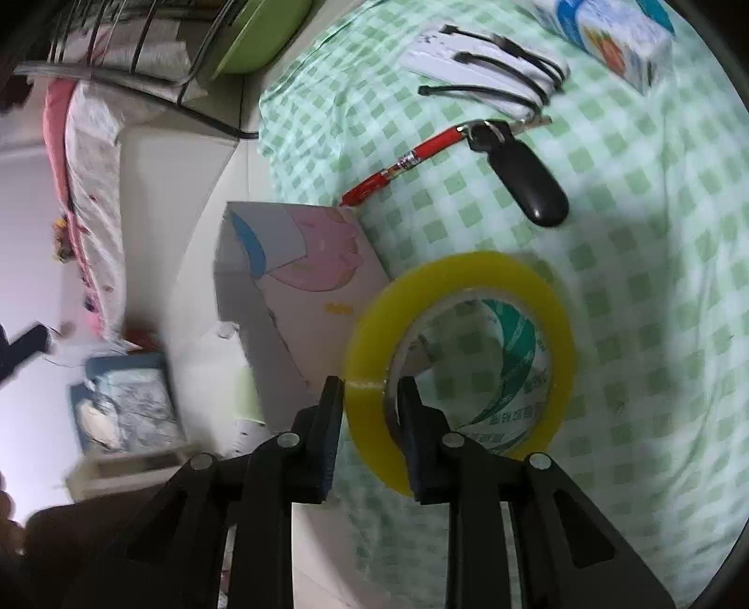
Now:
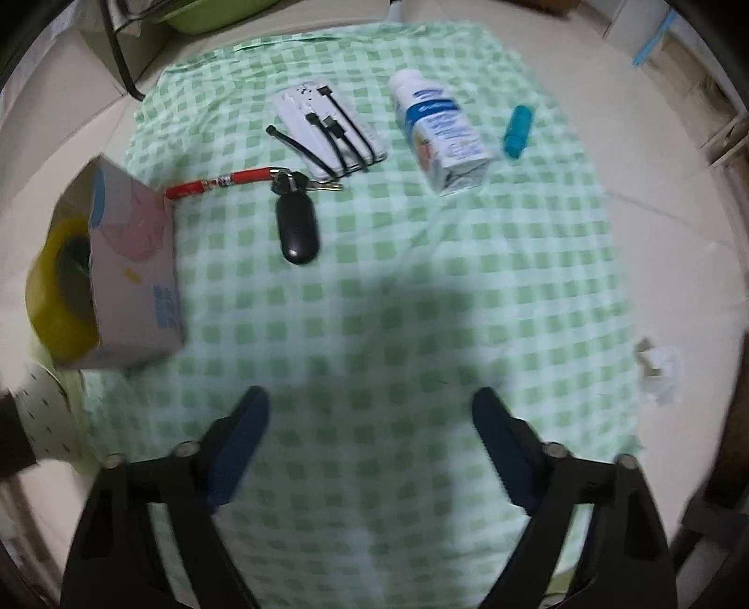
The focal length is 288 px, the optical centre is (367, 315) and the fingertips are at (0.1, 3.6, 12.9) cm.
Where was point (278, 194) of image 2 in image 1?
[483, 151]
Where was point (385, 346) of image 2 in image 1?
[676, 306]
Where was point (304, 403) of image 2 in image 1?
[597, 401]
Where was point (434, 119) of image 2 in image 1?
[590, 7]
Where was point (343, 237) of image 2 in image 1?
[587, 178]
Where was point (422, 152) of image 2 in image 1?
[607, 50]
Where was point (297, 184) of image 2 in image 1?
[501, 131]
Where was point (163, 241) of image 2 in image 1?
[361, 254]
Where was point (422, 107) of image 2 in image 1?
[566, 0]
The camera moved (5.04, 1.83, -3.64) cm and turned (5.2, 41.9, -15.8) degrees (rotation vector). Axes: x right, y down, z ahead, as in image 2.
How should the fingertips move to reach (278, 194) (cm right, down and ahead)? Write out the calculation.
In image 1: (483, 151)
Lens distortion: too large to triangulate
Estimated depth ≈ 22.7 cm
Right of the camera ≈ -7.8 cm
Down from the camera ≈ -10.5 cm
Offset = (right, down, depth) - fingertips = (-7.8, -10.5, 22.7) - (0.1, 3.6, 12.9) = (-7.9, -14.1, 9.8) cm
If I closed now, would that point be between the fingertips? no
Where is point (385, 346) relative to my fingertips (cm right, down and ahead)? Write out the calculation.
In image 1: (676, 306)
Lens distortion: too large to triangulate
Estimated depth ≈ 21.0 cm
Right of the camera = (x - centre x) × depth / focal length = (385 - 367) × 21.0 / 288 = 1.3 cm
Down from the camera = (y - centre y) × depth / focal length = (346 - 315) × 21.0 / 288 = 2.3 cm
Offset = (right, down, depth) - fingertips = (1.3, 2.3, 21.0) - (0.1, 3.6, 12.9) = (1.2, -1.3, 8.1) cm
If I closed now, would that point be between the fingertips? no
